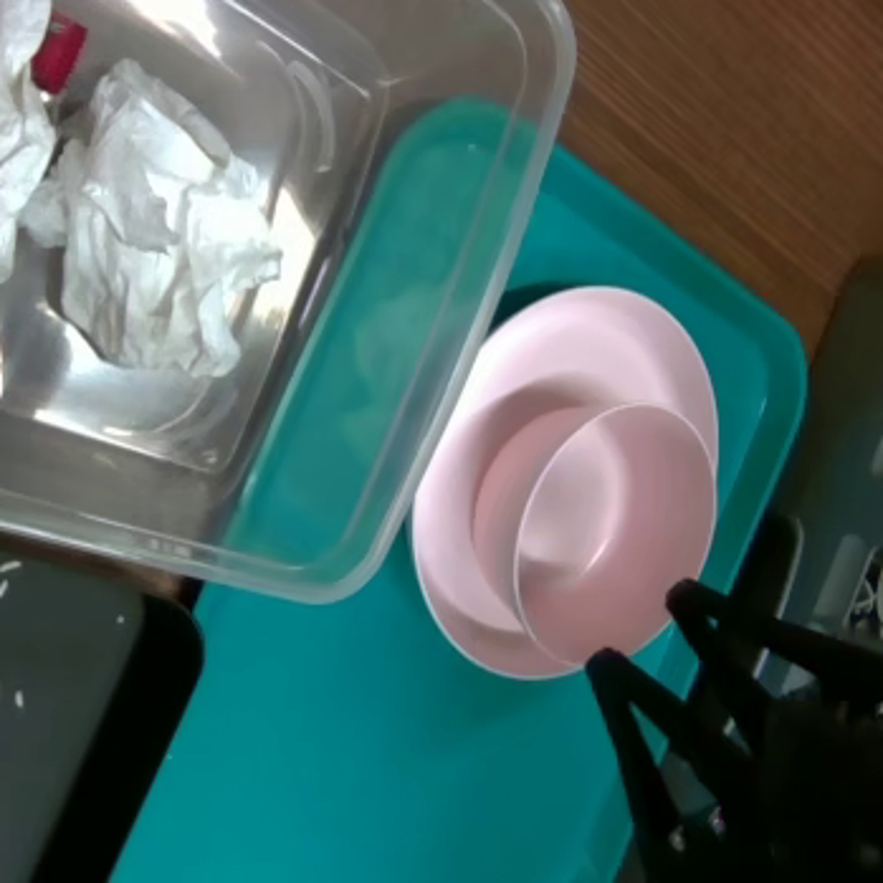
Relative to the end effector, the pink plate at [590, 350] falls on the right.
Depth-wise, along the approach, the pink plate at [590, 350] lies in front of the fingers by 30.2 cm.
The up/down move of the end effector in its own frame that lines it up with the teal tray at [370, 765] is 23.4 cm down.
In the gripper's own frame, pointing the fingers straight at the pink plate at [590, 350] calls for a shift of 10.4 cm to the right and 6.8 cm down.
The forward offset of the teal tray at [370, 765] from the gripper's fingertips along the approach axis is 20.1 cm.
